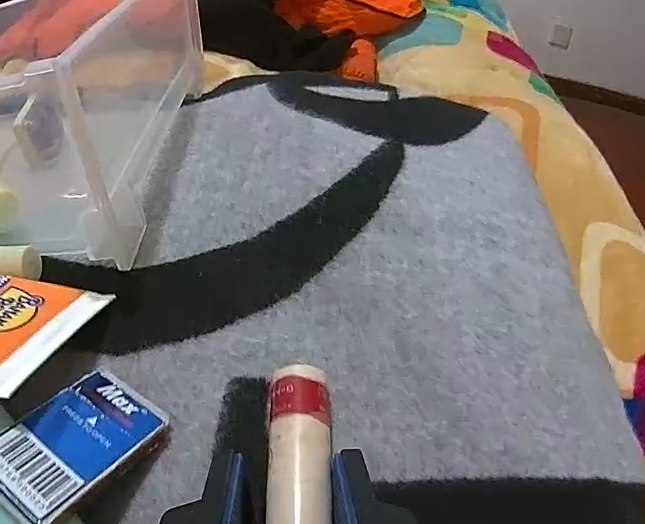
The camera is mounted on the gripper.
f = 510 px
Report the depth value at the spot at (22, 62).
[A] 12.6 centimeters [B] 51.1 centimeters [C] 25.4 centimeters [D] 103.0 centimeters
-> C
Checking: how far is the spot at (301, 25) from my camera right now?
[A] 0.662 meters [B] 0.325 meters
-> A
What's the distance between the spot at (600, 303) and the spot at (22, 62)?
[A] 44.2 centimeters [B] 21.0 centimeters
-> A
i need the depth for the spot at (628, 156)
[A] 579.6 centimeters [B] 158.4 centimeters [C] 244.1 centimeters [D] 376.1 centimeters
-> B
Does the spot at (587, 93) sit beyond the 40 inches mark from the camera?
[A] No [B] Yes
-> B
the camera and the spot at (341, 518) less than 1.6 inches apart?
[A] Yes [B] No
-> B
